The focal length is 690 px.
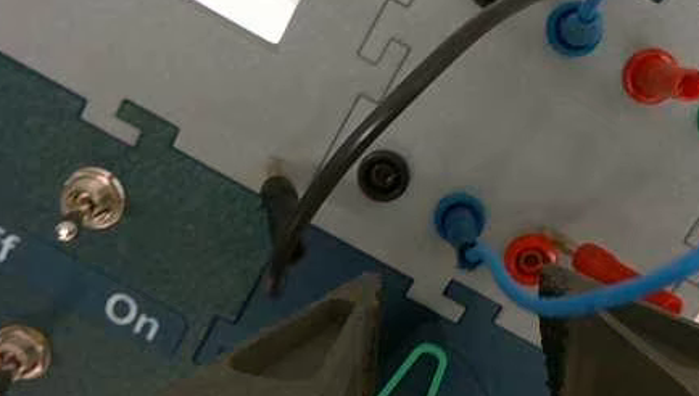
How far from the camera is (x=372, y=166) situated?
0.178 meters

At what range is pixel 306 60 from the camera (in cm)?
17.6

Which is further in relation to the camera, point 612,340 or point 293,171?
point 293,171

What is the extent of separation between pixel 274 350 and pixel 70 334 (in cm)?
12.9

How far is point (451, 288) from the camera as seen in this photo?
0.186m

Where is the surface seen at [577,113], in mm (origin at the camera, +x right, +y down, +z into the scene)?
(58, -22, 170)

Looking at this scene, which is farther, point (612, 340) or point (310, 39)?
point (310, 39)

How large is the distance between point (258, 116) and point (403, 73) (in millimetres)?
39

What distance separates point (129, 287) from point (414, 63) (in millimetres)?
101

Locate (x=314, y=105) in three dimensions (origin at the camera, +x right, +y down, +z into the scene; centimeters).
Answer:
(-0.8, -2.4, 17.8)

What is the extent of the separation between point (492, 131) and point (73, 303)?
0.416 feet

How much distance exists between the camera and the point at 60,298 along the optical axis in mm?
202

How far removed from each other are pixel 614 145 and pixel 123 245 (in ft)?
0.443

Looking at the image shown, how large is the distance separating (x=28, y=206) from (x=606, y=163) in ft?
0.512

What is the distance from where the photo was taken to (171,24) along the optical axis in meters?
0.178

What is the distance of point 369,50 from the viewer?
0.173 meters

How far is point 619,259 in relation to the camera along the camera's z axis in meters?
0.178

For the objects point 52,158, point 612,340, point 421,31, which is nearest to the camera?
point 612,340

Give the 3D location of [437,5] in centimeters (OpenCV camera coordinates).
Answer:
(2.2, -4.8, 16.8)

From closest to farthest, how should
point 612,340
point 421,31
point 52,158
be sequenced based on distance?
point 612,340
point 421,31
point 52,158

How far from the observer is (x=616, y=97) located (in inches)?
6.60

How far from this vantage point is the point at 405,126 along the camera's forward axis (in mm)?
176

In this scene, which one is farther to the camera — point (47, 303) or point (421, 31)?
point (47, 303)
